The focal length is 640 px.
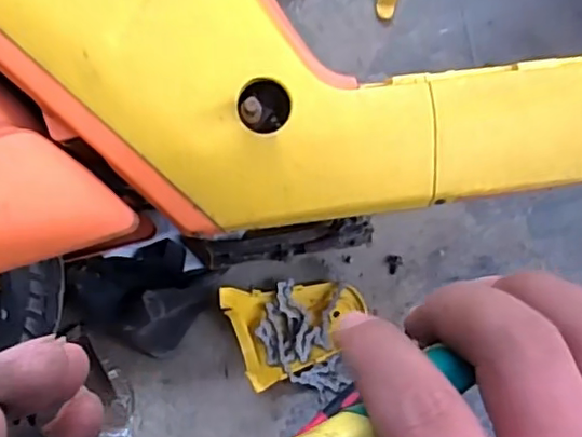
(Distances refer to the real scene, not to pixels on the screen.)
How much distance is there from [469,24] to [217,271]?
44.3 cm

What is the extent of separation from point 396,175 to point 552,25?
43.8 cm

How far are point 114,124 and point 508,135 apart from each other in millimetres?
307

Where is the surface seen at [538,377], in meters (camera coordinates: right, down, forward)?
(0.059, 0.039, 0.154)

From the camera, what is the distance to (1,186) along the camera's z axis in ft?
1.583

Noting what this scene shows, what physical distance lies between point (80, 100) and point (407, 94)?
25.2 centimetres

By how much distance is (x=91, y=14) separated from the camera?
495mm

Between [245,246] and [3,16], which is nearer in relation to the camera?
[3,16]

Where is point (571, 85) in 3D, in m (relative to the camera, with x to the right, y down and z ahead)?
(0.215, -0.099, 0.522)

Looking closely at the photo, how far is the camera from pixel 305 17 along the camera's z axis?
0.851 meters

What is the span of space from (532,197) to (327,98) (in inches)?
14.92

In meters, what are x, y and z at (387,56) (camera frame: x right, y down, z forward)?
(0.117, -0.196, 0.832)

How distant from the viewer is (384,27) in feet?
2.776

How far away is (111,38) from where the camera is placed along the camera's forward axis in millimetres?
498

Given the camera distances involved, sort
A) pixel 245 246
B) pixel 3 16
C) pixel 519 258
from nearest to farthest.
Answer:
pixel 3 16
pixel 245 246
pixel 519 258

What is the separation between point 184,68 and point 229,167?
8.2 cm

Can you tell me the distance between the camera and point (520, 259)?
776mm

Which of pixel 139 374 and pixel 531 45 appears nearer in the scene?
pixel 139 374

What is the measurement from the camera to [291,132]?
0.515 metres

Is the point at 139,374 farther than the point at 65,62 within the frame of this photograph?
Yes

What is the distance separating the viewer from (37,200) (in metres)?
0.497

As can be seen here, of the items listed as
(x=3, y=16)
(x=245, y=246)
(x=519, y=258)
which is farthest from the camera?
(x=519, y=258)

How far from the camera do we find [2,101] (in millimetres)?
571
